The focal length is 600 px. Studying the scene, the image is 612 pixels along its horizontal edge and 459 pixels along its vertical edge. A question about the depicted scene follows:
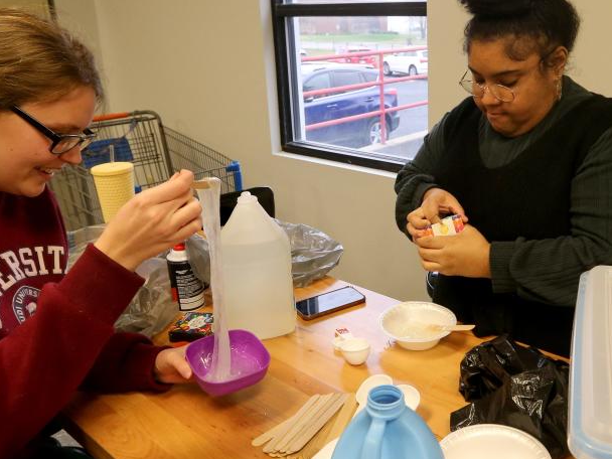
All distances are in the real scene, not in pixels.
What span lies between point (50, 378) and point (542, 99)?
1125mm

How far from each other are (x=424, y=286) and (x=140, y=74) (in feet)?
7.37

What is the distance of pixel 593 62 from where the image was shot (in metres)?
1.88

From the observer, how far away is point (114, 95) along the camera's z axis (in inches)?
157

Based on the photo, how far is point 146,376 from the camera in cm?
109

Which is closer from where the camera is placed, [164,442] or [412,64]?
[164,442]

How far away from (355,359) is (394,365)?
0.24 ft

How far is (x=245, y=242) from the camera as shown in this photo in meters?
1.22

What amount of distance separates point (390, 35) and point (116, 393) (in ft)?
6.80

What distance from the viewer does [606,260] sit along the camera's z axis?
3.97ft

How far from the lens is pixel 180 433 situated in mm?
971

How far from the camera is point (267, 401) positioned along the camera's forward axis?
3.40 ft

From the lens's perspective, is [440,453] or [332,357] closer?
[440,453]

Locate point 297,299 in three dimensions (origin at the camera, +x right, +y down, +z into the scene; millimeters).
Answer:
(-21, 168, 1430)

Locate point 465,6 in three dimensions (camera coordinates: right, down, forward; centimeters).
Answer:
(36, -50, 137)

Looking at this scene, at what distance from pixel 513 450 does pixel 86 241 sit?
4.35ft

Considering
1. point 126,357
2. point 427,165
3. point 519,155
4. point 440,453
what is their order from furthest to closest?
point 427,165 → point 519,155 → point 126,357 → point 440,453

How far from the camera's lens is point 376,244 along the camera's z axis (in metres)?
2.72

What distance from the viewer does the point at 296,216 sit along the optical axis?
10.2ft

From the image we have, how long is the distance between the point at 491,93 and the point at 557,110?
0.53ft

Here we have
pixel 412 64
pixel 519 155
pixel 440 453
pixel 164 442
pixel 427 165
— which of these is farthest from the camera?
pixel 412 64

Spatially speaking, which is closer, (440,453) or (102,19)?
(440,453)

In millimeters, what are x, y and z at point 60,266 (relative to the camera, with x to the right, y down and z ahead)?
(-501, 76, 1224)
